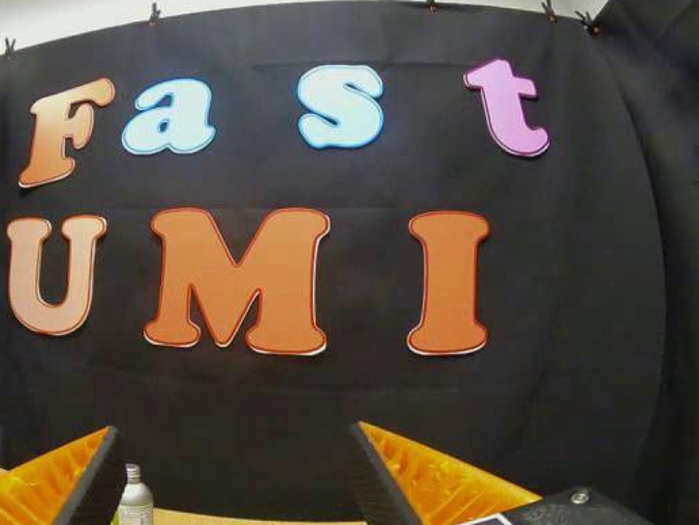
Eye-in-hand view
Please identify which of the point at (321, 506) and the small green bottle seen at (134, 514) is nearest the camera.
small green bottle seen at (134, 514)
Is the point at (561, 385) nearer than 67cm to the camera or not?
no
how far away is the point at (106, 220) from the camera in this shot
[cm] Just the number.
90.1
